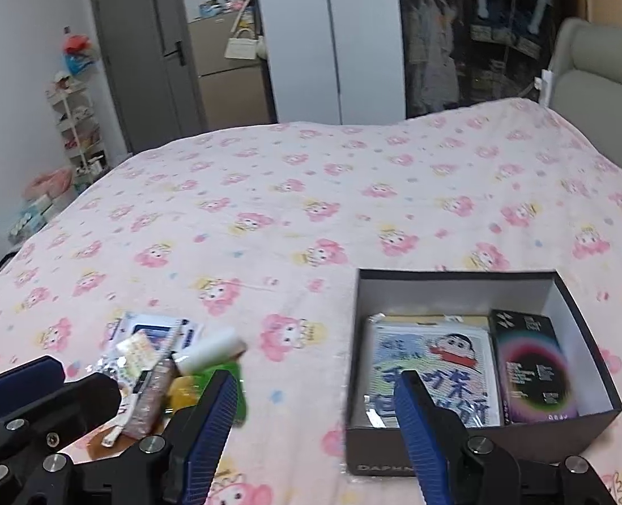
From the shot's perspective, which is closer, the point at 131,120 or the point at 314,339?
the point at 314,339

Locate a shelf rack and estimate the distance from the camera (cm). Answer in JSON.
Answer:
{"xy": [78, 125], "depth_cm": 201.3}

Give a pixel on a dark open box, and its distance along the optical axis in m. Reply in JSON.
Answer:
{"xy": [596, 352], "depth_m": 0.288}

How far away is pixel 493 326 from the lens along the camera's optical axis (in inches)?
16.30

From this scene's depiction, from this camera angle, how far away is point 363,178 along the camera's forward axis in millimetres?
903

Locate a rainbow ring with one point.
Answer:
[534, 363]

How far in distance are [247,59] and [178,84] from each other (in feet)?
2.757

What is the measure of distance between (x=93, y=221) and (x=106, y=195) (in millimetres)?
197

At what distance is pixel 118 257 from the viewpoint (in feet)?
2.342

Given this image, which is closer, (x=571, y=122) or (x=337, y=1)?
(x=571, y=122)

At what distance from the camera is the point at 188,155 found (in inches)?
48.38

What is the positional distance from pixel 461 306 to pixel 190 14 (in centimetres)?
249.7

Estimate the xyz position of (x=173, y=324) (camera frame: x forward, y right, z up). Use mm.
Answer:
(526, -222, -112)

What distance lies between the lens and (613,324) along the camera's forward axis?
36.9 cm

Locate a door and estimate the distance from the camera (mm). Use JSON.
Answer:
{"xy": [137, 63], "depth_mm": 2256}

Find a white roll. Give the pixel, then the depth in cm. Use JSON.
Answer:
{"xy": [214, 347], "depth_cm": 45.8}

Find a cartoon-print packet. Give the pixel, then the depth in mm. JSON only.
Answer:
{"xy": [432, 363], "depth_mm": 390}

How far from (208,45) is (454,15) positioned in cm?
144.4

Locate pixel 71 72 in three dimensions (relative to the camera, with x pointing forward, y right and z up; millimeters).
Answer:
(1932, -1802, 1427)

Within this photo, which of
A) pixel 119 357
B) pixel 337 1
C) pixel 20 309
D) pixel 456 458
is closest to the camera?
pixel 456 458

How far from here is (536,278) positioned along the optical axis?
422 millimetres

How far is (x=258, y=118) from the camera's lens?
6.792 feet

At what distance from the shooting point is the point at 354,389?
36.8cm
